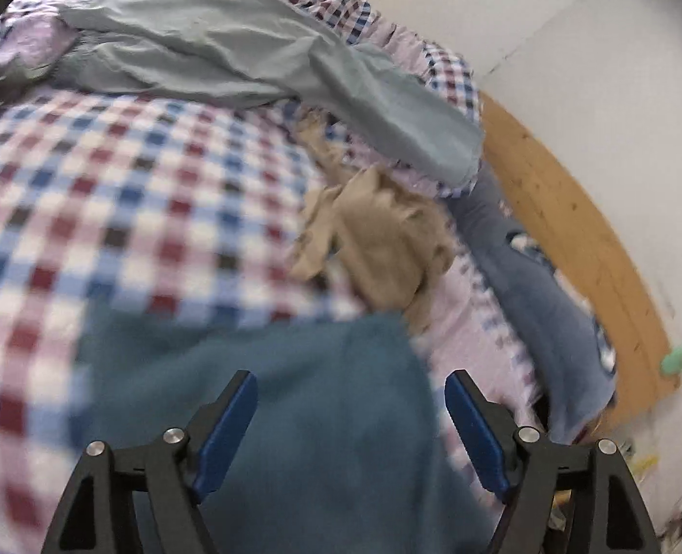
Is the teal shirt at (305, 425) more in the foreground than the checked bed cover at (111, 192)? Yes.
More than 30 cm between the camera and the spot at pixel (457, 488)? No.
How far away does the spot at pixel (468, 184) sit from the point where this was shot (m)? 0.690 m.
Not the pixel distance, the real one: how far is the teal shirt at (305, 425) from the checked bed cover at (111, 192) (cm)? 24.4 cm.
